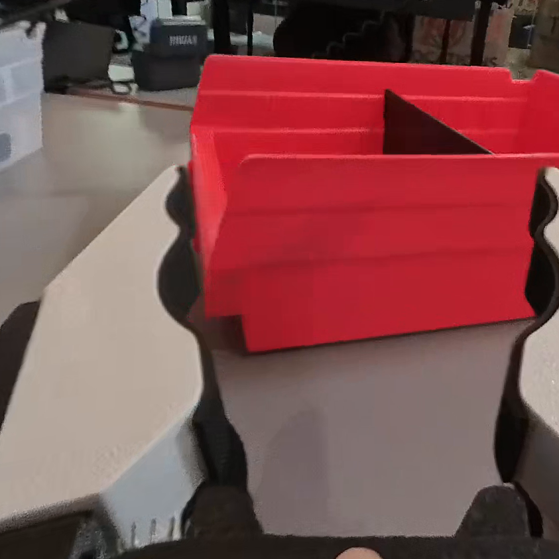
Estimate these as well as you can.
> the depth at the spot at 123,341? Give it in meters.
about 0.088 meters
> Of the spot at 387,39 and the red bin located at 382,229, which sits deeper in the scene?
the spot at 387,39
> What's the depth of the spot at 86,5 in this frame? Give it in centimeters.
about 191.3 centimeters
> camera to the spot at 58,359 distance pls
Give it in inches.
about 3.4 inches
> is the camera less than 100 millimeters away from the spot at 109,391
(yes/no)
yes
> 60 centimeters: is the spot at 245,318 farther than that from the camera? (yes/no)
no
